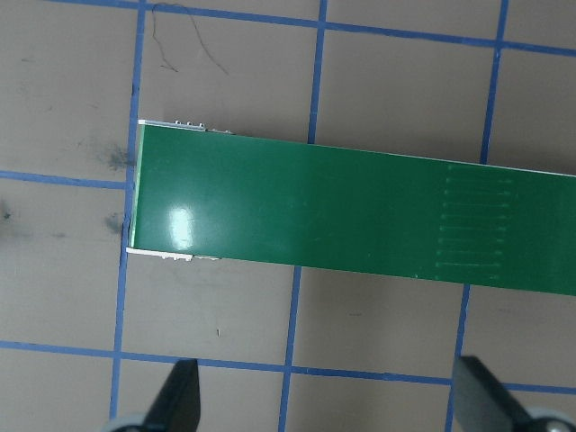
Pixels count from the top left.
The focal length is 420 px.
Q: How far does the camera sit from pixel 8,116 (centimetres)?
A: 56.1
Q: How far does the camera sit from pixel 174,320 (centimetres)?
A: 58.3
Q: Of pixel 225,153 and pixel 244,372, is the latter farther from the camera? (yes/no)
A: Yes.
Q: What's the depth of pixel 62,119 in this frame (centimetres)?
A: 56.3
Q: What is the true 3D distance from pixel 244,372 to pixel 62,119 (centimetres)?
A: 43.0
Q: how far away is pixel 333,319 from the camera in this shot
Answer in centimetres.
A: 58.8
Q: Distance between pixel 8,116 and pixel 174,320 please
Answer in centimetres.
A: 35.8
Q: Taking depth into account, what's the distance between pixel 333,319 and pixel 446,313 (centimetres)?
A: 16.2
